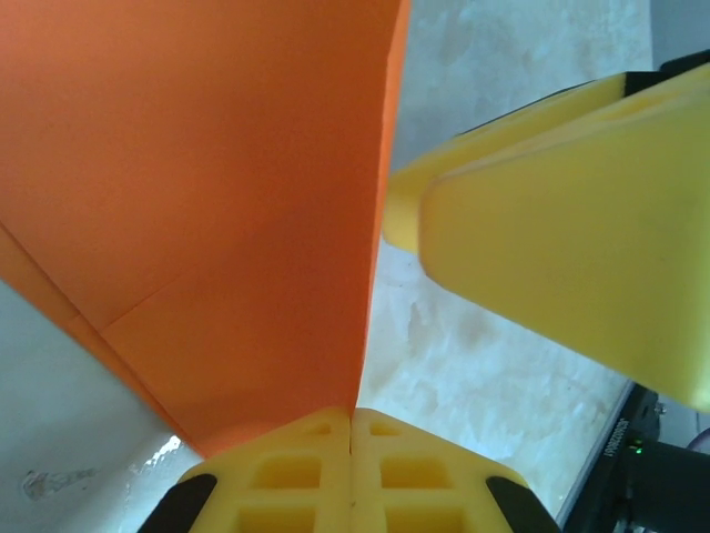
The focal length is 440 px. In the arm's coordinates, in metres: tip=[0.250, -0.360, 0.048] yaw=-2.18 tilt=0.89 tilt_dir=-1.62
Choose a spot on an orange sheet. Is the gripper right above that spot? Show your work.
Orange sheet: pixel (223, 200)
Where the gripper would land: (271, 399)
Error right in the image ≈ -0.013 m
Error up in the image ≈ 0.050 m
Image right, in the arm's axes = (cos(yaw), sin(yaw)) = (cos(-2.18), sin(-2.18)) = (-0.572, -0.820)
Image up, in the arm's axes = (-sin(yaw), cos(yaw)) = (0.820, -0.572)
Move = error right × image right + error up × image up = -0.013 × (-0.572, -0.820) + 0.050 × (0.820, -0.572) = (0.048, -0.018) m
New position = tip + move = (0.250, -0.360) + (0.048, -0.018) = (0.298, -0.378) m
Length of the move = √(0.048² + (-0.018)²) = 0.051 m
Lined up (within 0.02 m)? 0.051 ≥ 0.02, so no
